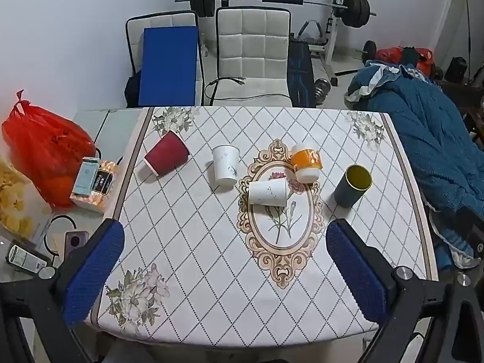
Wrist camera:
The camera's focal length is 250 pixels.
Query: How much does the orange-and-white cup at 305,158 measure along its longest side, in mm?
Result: Around 106 mm
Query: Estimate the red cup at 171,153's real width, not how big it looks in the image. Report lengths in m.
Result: Around 0.112 m
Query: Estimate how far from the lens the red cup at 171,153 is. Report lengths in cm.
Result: Around 64.1 cm
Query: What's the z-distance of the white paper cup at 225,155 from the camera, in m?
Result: Around 0.626 m
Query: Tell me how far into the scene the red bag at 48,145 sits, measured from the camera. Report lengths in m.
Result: Around 0.545 m
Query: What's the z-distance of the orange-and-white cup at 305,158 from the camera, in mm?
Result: Around 607 mm
